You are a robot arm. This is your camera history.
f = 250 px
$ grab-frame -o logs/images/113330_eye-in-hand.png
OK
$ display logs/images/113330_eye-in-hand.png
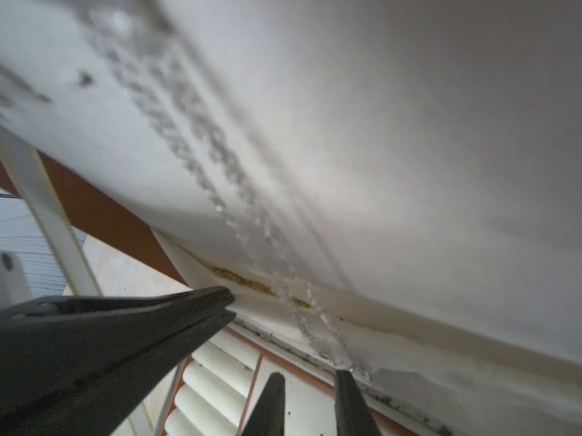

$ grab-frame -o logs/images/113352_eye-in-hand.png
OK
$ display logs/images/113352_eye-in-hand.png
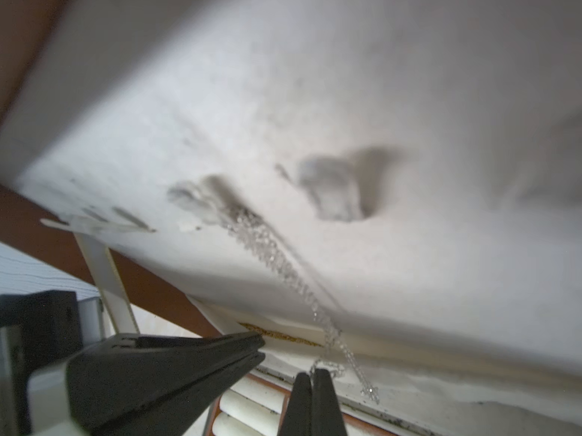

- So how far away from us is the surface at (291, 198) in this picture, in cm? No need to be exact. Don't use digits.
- Five centimetres.
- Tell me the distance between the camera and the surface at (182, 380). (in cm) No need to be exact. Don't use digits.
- Nine centimetres.
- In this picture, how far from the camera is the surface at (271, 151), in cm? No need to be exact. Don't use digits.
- Four centimetres.
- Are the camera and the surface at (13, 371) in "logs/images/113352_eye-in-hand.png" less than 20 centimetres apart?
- Yes.
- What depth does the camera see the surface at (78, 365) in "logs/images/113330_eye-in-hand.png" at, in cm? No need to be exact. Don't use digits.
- Seven centimetres.
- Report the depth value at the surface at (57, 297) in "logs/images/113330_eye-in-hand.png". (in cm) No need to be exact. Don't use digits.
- Nine centimetres.
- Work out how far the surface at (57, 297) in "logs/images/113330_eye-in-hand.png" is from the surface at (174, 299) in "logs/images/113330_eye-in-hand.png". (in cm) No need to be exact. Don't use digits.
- Four centimetres.
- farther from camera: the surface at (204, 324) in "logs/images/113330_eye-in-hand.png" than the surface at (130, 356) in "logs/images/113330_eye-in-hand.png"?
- Yes.
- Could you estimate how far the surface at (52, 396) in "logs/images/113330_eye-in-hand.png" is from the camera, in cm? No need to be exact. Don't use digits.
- Seven centimetres.
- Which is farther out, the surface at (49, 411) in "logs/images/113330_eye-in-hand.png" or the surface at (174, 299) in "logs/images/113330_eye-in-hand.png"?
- The surface at (174, 299) in "logs/images/113330_eye-in-hand.png".
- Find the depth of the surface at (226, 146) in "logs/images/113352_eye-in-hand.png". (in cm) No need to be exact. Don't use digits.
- Four centimetres.
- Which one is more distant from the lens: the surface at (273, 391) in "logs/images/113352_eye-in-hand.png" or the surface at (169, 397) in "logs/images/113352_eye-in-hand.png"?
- The surface at (273, 391) in "logs/images/113352_eye-in-hand.png".
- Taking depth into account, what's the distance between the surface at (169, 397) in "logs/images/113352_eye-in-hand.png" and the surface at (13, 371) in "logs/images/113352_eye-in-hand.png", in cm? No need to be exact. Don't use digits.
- Four centimetres.
